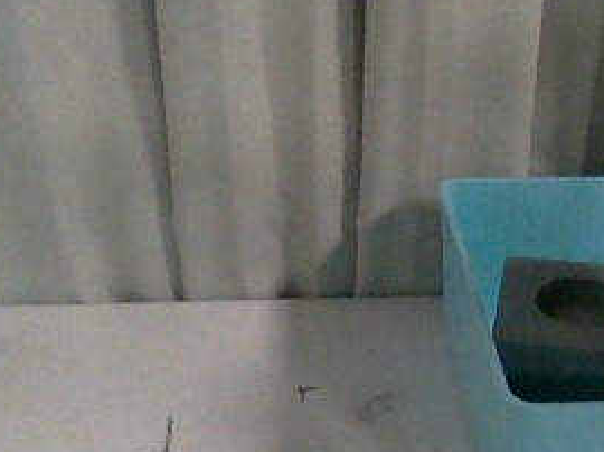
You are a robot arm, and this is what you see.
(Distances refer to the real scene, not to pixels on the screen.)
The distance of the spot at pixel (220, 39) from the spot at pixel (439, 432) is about 25.8 centimetres.
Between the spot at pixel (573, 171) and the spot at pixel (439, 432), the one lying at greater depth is the spot at pixel (573, 171).
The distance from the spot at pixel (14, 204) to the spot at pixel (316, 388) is 23.0 centimetres.
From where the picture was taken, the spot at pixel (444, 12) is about 51.6 centimetres away.
